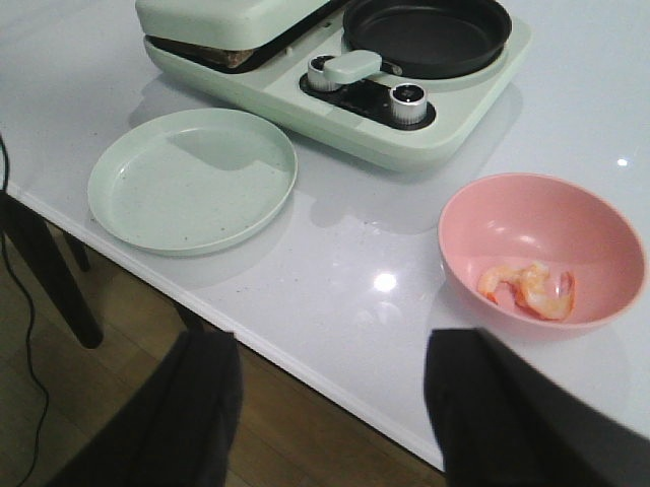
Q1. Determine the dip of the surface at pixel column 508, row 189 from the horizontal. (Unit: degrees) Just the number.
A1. 58

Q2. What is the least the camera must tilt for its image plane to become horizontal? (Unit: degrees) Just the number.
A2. 39

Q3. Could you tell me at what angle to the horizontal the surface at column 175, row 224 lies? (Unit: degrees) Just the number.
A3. 1

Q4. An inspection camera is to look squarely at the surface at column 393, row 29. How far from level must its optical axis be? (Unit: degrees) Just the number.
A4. 88

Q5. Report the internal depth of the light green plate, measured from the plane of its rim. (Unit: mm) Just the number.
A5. 17

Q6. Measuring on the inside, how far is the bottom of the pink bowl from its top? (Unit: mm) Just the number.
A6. 50

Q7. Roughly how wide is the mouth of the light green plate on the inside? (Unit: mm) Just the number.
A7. 177

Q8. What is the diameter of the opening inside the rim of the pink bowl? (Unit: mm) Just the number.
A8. 127

